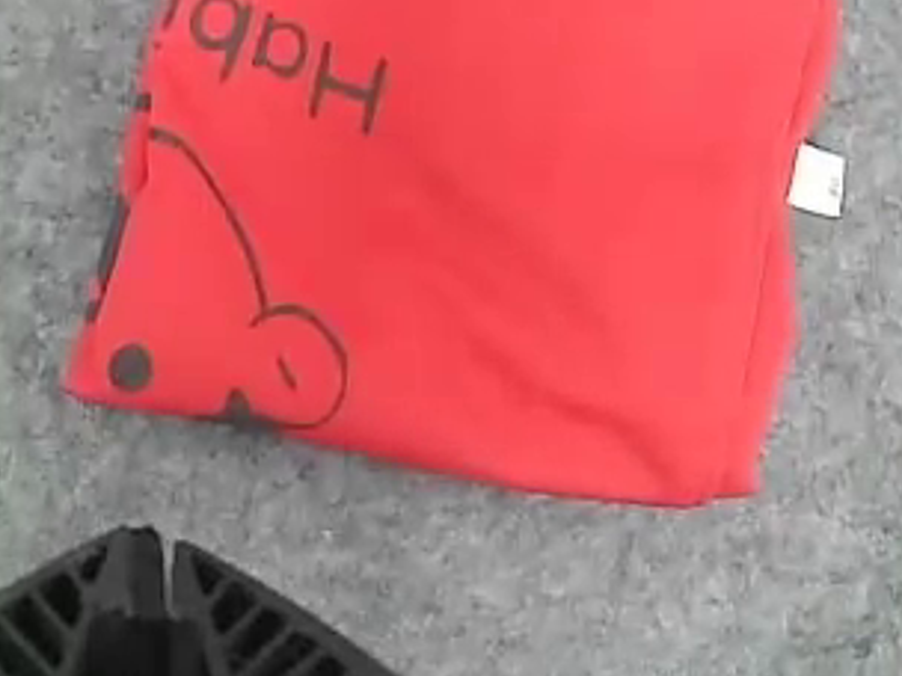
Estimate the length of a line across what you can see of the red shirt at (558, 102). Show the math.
Physical size ≈ 14.2 cm
Opposite edges: (166, 5), (797, 161)
Size in pixels = √((797 - 166)² + (161 - 5)²) = 650 px
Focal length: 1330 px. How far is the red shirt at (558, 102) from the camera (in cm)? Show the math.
Depth = focal length · physical size / size in pixels = 1330 · 14.2 / 650 = 29.1 cm
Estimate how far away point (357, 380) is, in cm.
28.4
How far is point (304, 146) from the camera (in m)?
0.289
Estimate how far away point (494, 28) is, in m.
0.294
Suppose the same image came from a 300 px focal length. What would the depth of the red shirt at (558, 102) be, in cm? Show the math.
Depth = focal length · physical size / size in pixels = 300 · 14.2 / 650 = 6.6 cm
